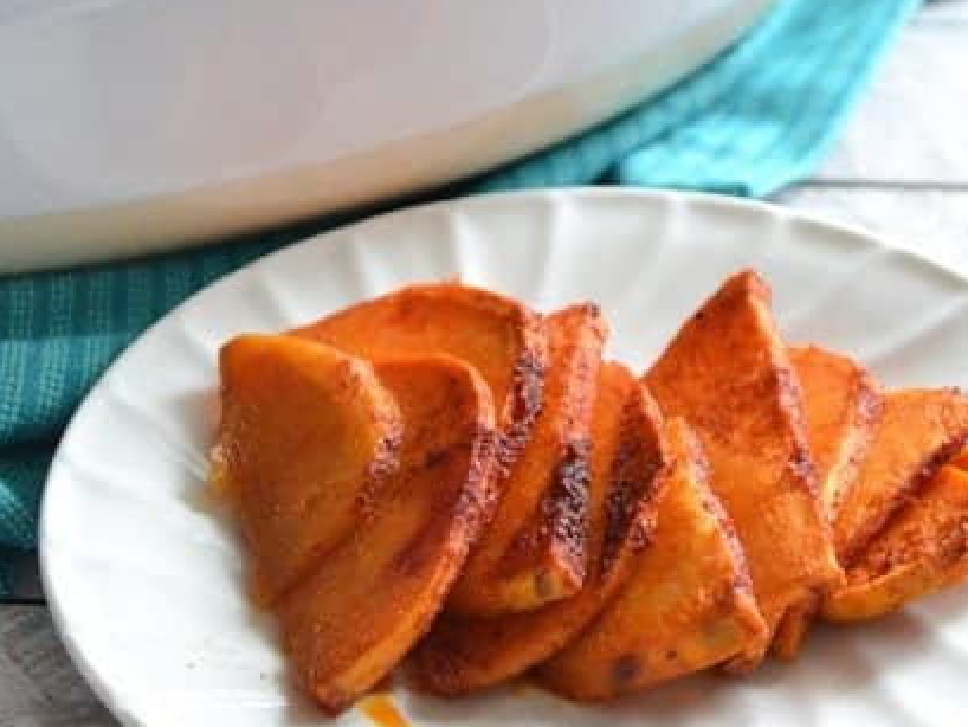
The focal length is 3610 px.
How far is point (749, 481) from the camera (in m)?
0.524
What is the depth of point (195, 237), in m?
0.617
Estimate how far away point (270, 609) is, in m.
0.535
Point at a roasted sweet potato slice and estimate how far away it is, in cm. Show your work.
Location: (753, 441)
Opposite edges: (715, 294), (796, 602)
Apparent size = sqrt((796 - 715)^2 + (602 - 294)^2) = 318 px
True size ≈ 4.7 cm
Depth = focal length * true size / apparent size = 3610 * 4.7 / 318 = 53.4 cm
